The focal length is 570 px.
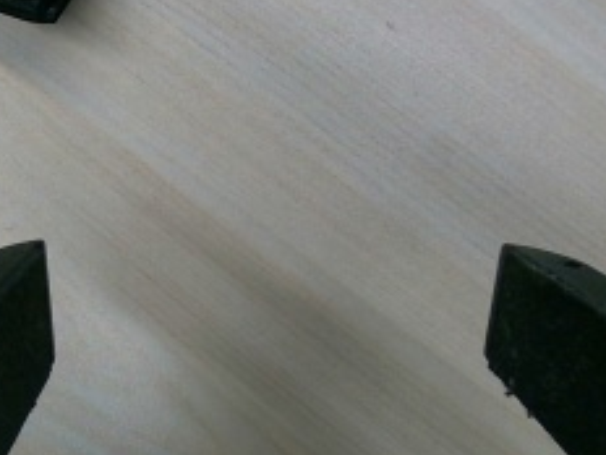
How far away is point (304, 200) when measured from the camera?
143mm

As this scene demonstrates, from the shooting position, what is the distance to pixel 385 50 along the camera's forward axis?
14.6cm

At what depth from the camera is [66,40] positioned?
136mm

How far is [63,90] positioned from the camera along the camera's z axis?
0.445 feet

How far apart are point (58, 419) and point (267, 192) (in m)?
0.079

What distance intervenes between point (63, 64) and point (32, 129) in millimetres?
18

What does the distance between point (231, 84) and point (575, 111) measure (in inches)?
3.37

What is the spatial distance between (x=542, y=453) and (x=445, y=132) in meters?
0.085

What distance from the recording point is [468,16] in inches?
5.83

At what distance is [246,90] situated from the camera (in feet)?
0.464

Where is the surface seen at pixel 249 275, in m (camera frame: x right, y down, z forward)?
(-0.014, 0.012, 0.142)

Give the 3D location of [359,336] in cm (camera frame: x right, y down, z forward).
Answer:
(1.3, 2.7, 14.5)

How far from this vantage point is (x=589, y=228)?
0.500 feet

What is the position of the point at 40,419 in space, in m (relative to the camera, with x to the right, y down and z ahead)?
(-0.067, 0.049, 0.136)

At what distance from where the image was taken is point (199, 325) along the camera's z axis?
14.0cm

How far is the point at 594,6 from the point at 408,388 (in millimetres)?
105

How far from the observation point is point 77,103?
0.447 ft
